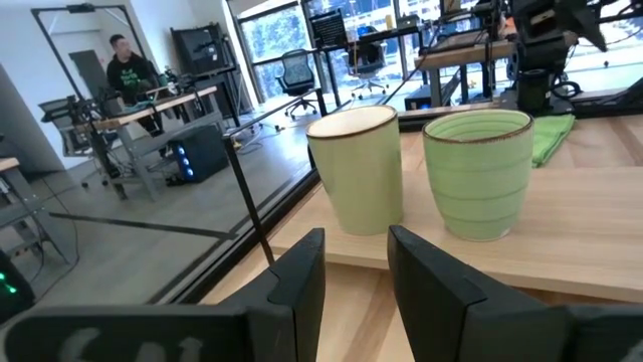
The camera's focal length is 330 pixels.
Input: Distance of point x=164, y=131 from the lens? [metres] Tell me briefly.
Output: Around 3.5m.
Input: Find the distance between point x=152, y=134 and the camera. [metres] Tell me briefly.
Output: Close to 3.4m.
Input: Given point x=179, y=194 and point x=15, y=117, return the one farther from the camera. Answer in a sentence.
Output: I'd go with point x=15, y=117.
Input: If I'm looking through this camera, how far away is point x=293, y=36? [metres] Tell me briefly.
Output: 4.9m, roughly.
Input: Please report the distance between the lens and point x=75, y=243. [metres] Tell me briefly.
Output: 2.8m.
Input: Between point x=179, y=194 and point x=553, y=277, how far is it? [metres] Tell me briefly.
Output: 3.5m or so.
